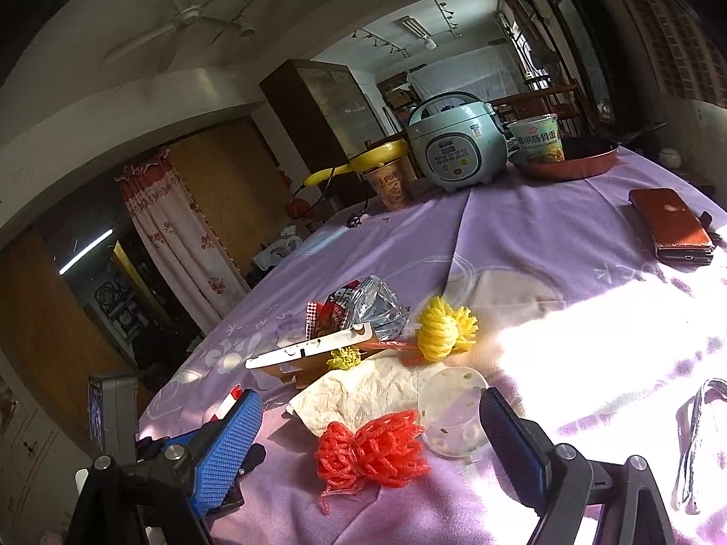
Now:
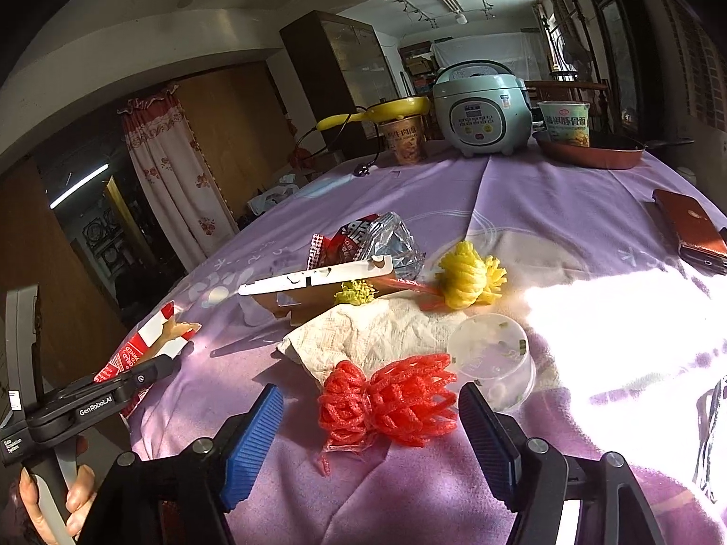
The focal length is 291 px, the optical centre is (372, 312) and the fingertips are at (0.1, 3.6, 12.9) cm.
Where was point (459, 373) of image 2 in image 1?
[426, 425]
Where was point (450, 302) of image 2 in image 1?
[427, 356]
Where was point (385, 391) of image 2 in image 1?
[365, 445]
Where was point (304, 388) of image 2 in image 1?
[309, 443]
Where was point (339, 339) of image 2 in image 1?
[332, 401]
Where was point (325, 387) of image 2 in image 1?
[319, 444]
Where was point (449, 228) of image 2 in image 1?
[432, 276]
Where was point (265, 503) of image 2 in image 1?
[281, 540]
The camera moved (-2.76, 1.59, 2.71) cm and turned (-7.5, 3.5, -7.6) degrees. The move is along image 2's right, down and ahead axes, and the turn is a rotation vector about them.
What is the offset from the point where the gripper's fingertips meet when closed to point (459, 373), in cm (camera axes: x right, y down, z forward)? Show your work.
In image 1: (426, 425)
Lens distortion: small
Corrected for the turn = (426, 425) rotated by (7.5, -3.5, 7.6) degrees = (394, 387)
Shift in x = 394 - 459 = -65 px
Pixels from centre = 394 - 372 = 22 px
Depth = (focal length · move right - pixels from centre · move ahead) / shift = (291 · (-2.76) - 22 · 2.71) / (-65) = (-803.16 - 59.62) / (-65) = -862.78 / (-65) = 13.3 cm
Right of the camera ≈ 4.2 cm
Down from the camera ≈ 3.0 cm
Offset = (right, down, depth) - fingertips = (4.2, 3.0, 13.3) - (0.1, 3.6, 12.9) = (4.1, -0.6, 0.4) cm
Would closing now pinch that exact spot? maybe
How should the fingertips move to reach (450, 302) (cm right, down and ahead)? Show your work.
In image 1: (427, 356)
Lens distortion: small
Corrected for the turn = (427, 356) rotated by (7.5, -3.5, 7.6) degrees = (405, 323)
Shift in x = 405 - 450 = -45 px
Pixels from centre = 405 - 372 = 33 px
Depth = (focal length · move right - pixels from centre · move ahead) / shift = (291 · (-2.76) - 33 · 2.71) / (-45) = (-803.16 - 89.43) / (-45) = -892.59 / (-45) = 19.8 cm
Right of the camera ≈ 5.5 cm
Down from the camera ≈ -0.7 cm
Offset = (right, down, depth) - fingertips = (5.5, -0.7, 19.8) - (0.1, 3.6, 12.9) = (5.4, -4.3, 6.9) cm
Would closing now pinch that exact spot? no
